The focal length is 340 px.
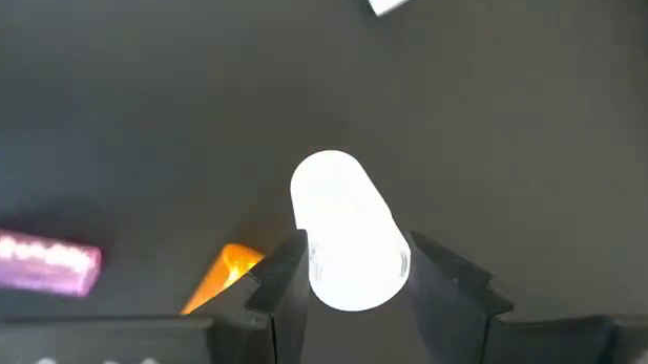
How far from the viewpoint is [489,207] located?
0.716 ft

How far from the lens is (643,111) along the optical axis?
221 mm

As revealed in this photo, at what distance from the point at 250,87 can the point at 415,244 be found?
0.405 ft

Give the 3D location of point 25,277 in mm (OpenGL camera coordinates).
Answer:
(-144, -46, -163)

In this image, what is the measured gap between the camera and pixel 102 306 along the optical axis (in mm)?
190

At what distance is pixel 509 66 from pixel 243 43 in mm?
151

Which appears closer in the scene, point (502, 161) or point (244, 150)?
point (244, 150)

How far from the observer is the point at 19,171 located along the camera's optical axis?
0.548ft

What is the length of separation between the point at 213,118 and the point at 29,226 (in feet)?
0.360

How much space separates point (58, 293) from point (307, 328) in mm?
142

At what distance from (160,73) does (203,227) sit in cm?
8.3

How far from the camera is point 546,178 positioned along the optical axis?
0.724 feet

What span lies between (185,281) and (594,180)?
273 millimetres

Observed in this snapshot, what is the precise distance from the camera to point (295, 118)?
0.603ft

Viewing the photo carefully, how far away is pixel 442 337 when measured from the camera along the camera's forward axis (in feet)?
0.249

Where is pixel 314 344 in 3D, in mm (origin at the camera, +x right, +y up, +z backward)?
(-6, -107, -221)

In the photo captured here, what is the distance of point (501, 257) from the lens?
0.230 m

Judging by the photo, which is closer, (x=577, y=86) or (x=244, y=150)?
(x=244, y=150)

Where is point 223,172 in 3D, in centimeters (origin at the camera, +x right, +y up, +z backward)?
(-5.4, 0.5, -18.4)

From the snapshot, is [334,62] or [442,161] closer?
[334,62]

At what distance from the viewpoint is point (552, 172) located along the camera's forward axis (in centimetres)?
22.0
